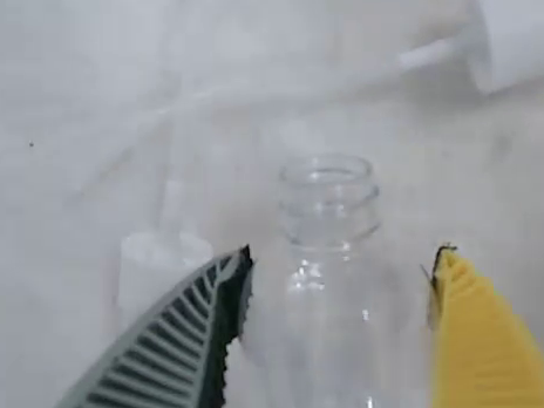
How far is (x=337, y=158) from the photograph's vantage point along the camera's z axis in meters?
0.142

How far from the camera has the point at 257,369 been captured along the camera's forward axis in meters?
0.158

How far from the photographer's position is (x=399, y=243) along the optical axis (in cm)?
14.3

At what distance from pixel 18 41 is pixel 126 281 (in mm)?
75

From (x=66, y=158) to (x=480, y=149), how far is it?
0.381 feet

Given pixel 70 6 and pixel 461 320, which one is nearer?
pixel 461 320

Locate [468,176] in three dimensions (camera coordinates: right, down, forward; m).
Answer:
(0.051, -0.007, 0.135)

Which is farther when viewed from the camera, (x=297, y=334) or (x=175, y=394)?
(x=297, y=334)

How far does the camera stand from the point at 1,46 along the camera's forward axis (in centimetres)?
15.6

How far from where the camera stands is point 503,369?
3.59 inches

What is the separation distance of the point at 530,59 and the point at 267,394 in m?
0.117

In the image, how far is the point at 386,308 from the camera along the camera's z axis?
0.473ft

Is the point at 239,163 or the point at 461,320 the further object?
the point at 239,163

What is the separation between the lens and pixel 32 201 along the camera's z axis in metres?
0.163

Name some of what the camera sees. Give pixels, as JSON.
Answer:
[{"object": "uncapped clear bottle", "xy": [330, 218]}]

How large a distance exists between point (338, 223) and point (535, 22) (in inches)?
2.76

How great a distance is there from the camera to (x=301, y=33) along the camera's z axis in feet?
0.449

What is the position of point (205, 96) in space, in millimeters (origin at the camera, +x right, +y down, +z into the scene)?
(-18, -29, 146)
